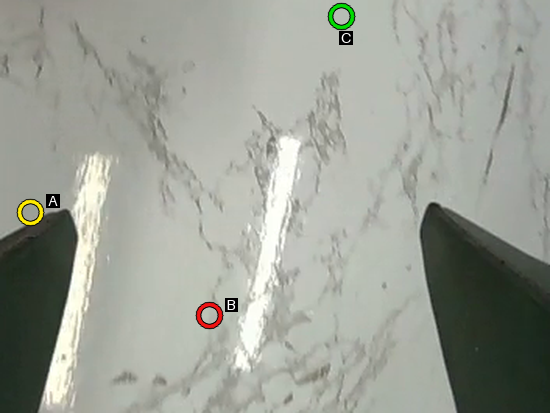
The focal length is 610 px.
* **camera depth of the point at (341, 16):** 0.323 metres
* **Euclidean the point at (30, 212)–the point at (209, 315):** 0.114 metres
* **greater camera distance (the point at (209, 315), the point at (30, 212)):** the point at (209, 315)
